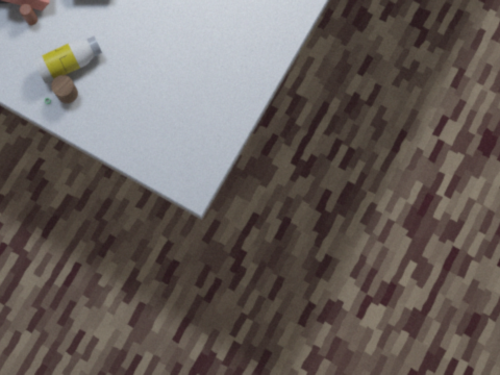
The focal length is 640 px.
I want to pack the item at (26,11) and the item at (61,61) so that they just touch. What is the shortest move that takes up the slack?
About 6.8 cm
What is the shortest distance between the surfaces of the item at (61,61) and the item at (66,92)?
About 0.6 cm
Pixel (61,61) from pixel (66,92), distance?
About 4.9 cm
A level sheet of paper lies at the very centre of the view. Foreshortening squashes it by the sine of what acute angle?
About 78 degrees
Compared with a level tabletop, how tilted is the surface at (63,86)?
About 0 degrees
